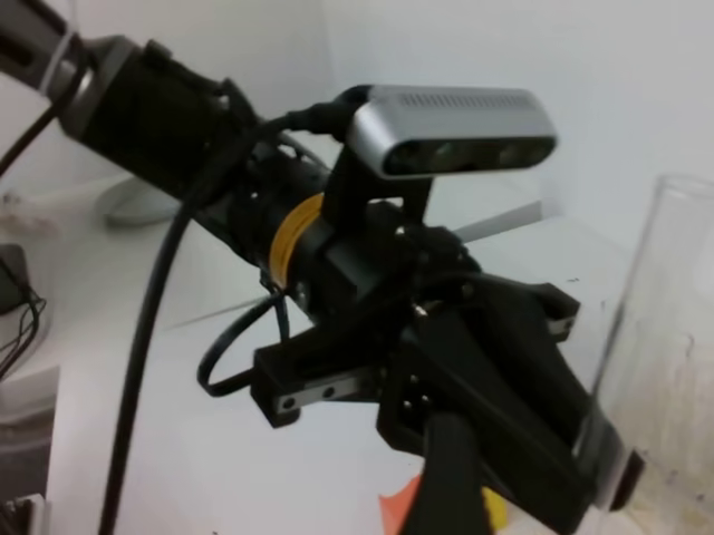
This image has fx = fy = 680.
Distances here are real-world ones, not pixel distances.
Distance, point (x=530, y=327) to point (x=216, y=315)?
52.3 centimeters
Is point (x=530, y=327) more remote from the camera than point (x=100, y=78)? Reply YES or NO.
NO
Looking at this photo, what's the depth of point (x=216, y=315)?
74.6 centimeters
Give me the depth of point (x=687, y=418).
38.2 centimeters
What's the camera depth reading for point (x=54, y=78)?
31.9 centimeters
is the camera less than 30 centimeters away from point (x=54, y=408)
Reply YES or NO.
NO
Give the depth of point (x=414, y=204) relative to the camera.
31.8 centimeters
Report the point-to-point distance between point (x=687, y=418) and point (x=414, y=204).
20.5 centimeters
